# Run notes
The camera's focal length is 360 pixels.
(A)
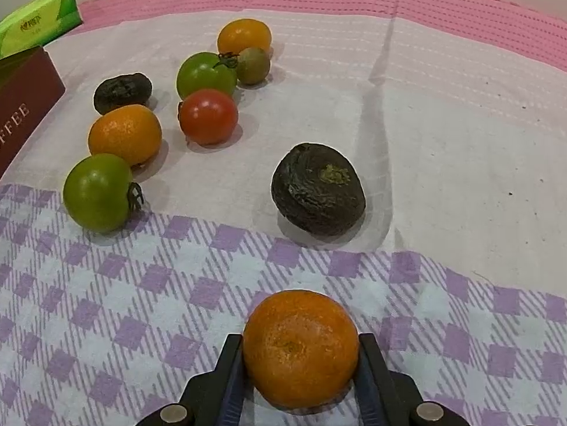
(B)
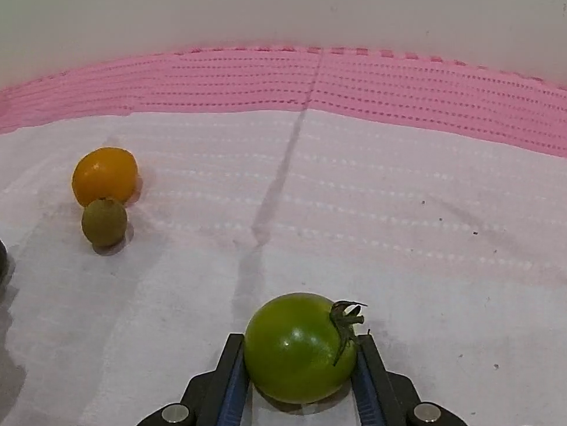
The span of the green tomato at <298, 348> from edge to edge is 3.4 cm.
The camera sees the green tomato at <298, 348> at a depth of 9.9 cm.
